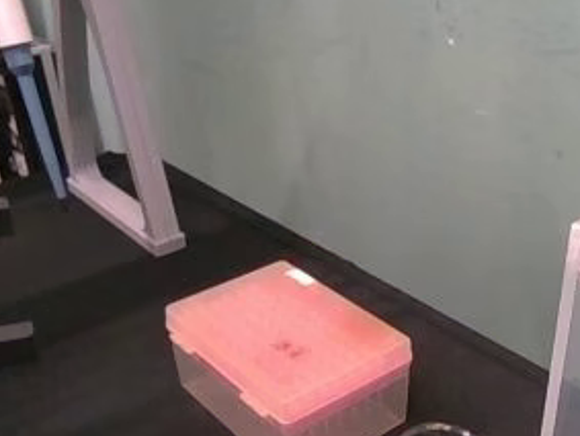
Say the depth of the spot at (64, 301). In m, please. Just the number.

0.571

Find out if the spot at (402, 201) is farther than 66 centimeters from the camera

Yes

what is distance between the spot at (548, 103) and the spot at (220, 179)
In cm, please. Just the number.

68.1

